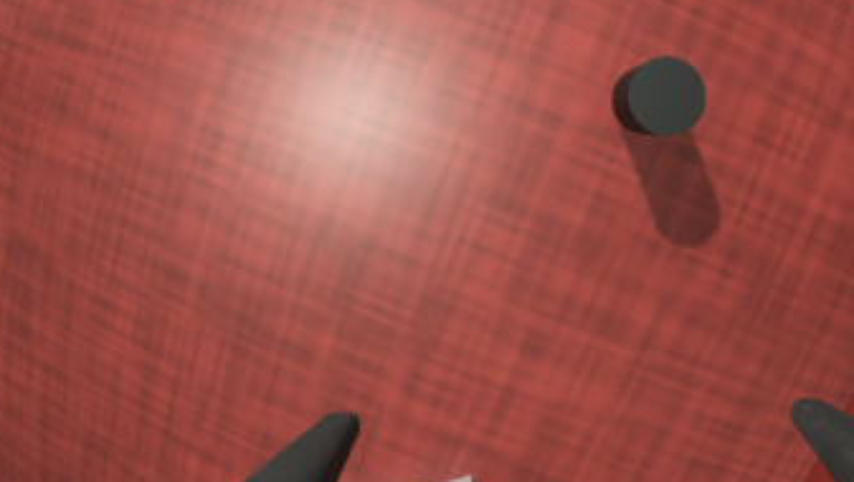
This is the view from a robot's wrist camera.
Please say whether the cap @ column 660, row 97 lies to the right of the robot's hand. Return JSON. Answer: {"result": true}
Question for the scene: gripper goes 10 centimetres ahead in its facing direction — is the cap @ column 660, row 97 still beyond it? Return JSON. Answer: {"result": false}
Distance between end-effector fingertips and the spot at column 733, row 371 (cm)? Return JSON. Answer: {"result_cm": 9.9}
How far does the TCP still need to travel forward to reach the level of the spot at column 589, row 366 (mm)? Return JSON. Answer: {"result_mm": 78}
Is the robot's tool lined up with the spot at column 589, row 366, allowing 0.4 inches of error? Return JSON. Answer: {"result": false}
